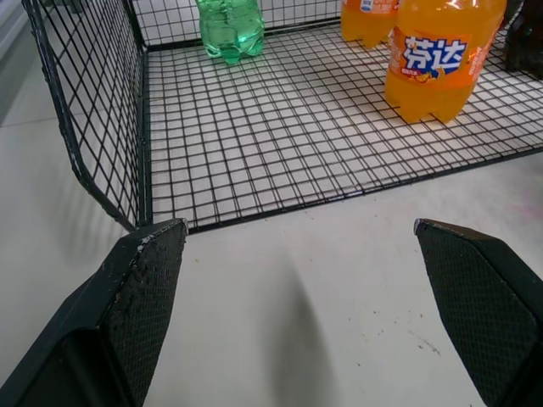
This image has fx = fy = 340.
How far does the camera sit from the surface at (13,25)?
306 millimetres.
What margin of depth does the surface at (226,126) have over the surface at (523,270)?
192 millimetres.
Estimate the distance between the camera and the surface at (511,312).
63 millimetres.
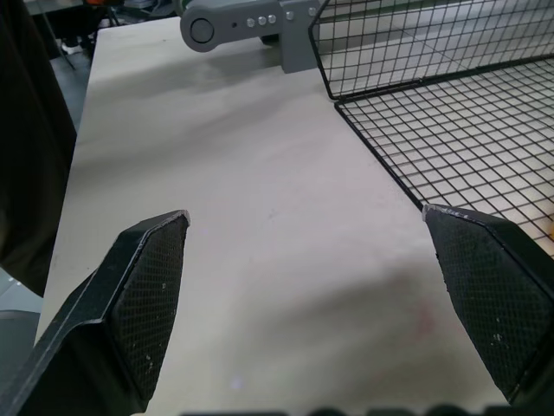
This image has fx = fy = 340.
How far does the camera sit from the surface at (209,399)?
143 millimetres.
What margin of depth does the surface at (255,28) have over the surface at (327,285)?
146 millimetres.
Estimate the distance between the camera and the surface at (339,246).
203 millimetres.
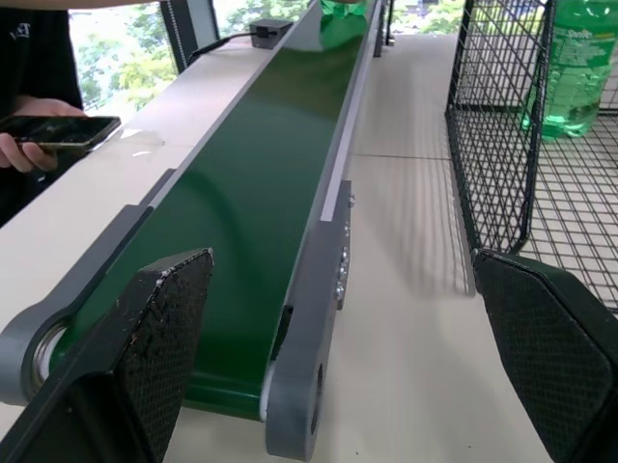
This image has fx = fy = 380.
How far does the camera sit from the surface at (594,18)?
288 millimetres.
What margin of depth does the surface at (195,23) have over the surface at (326,168)?
623 millimetres.
Estimate the distance between the camera and the surface at (586,175).
311 millimetres.
